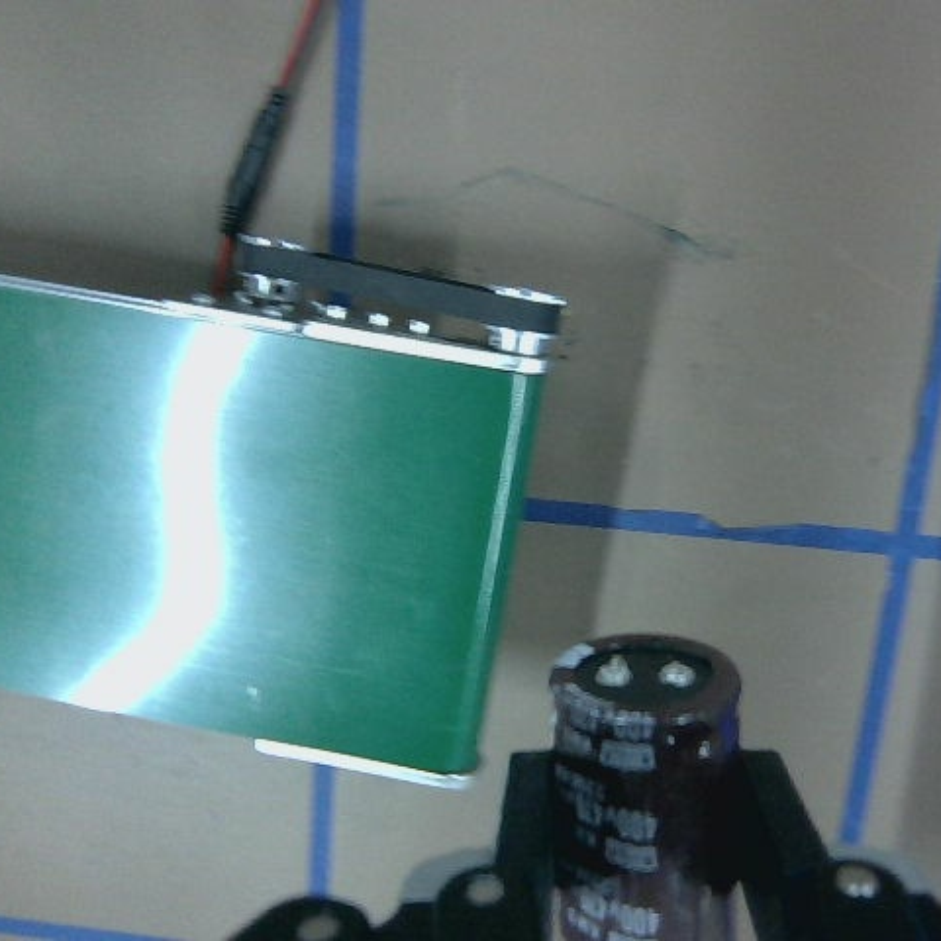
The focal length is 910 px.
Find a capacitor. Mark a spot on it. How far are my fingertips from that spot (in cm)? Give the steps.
Where the fingertips would meet: at (643, 805), depth ≈ 16.0 cm
Capacitor: at (645, 726), depth ≈ 13.4 cm
Ahead = object depth - fingertip depth = 13.4 - 16.0 = -2.6 cm
Right of the fingertips ≈ -0.1 cm
Down from the fingertips ≈ -2.1 cm
Straight-line distance = √(ahead² + right² + down²) = √((-2.6)² + (-0.1)² + (-2.1)²) = 3.3 cm
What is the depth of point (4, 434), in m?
0.31
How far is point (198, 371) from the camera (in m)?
0.30
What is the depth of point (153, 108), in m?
0.35
